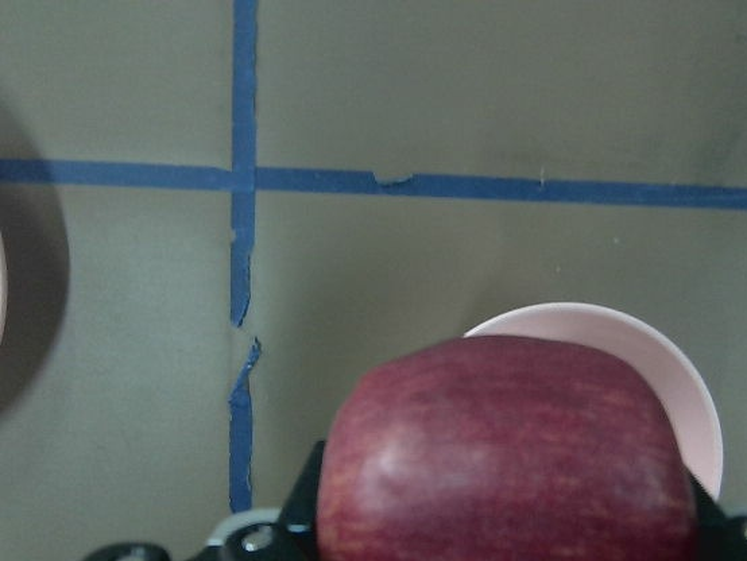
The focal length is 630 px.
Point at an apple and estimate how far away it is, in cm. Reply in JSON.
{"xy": [504, 495], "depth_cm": 10.1}
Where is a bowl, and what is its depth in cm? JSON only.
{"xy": [588, 324], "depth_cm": 23.1}
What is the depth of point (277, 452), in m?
0.277
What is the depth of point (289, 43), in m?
0.256
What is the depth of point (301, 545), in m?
0.115
